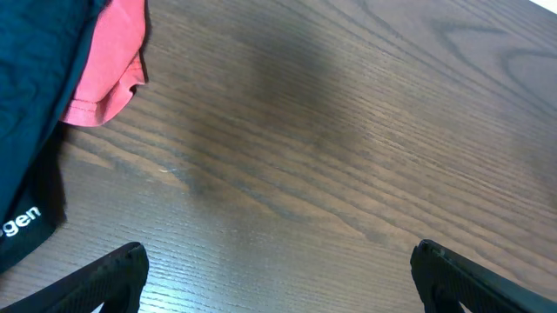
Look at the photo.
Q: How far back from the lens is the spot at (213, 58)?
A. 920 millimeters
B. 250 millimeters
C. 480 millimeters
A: B
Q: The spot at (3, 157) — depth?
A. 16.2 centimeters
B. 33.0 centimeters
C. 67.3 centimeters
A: A
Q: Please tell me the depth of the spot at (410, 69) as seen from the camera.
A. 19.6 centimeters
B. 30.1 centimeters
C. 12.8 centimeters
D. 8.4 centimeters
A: B
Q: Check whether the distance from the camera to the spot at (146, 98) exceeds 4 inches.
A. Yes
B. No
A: A
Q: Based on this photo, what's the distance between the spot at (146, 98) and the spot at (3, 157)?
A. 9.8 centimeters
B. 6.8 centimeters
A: A
